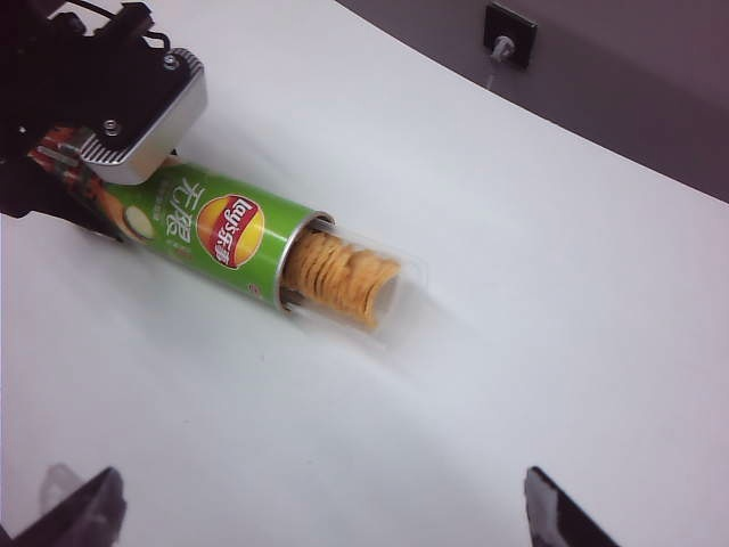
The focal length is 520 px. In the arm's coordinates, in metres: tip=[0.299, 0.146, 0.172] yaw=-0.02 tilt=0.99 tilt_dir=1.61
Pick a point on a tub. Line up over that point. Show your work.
Tub: pixel (218, 228)
Going straight down, the gripper lands at: (390, 504)
Error right in the picture ≈ -0.099 m
Error up in the picture ≈ 0.145 m
Picture right, in the arm's axes = (cos(yaw), sin(yaw)) = (cos(-0.02), sin(-0.02)) = (1.000, -0.020)
Picture up, in the arm's axes = (-sin(yaw), cos(yaw)) = (0.020, 1.000)
Move = error right * picture right + error up * picture up = -0.099 * (1.000, -0.020) + 0.145 * (0.020, 1.000) = (-0.096, 0.147) m
Goal = tip + move = (0.299, 0.146) + (-0.096, 0.147) = (0.203, 0.293) m
Length of the move = sqrt((-0.096)^2 + 0.147^2) = 0.176 m
Lined up before moving (within 0.02 m)? 0.176 >= 0.02, so no
